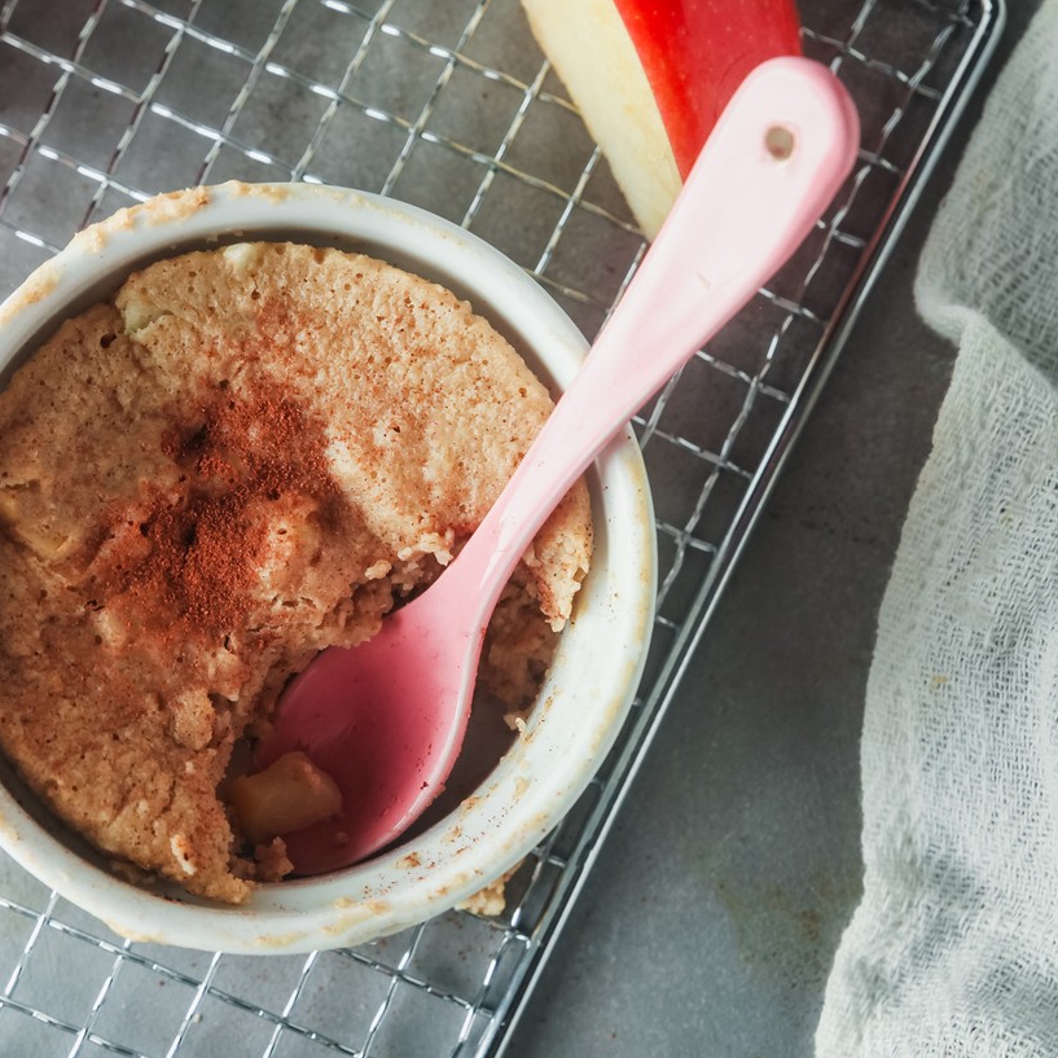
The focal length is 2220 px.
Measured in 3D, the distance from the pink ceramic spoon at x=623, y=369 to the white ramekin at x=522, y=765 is 6 centimeters.
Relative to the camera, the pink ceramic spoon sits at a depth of 26 centimeters.
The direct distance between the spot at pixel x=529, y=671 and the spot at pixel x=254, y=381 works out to 5 centimeters.
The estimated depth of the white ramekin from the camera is 29 centimeters.
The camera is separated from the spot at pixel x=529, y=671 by 29 centimeters.
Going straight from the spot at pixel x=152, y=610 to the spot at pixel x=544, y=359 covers 6 centimeters.
